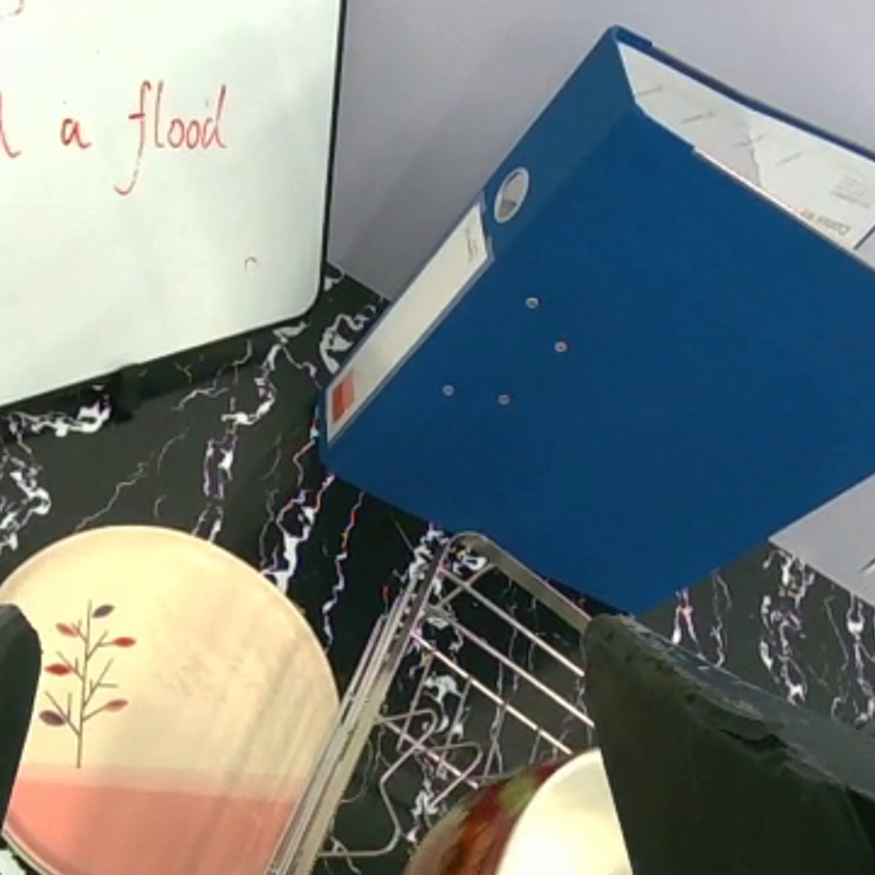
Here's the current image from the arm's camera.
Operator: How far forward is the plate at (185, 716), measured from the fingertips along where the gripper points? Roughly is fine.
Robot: 17 cm
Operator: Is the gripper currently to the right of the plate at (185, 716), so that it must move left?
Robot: Yes
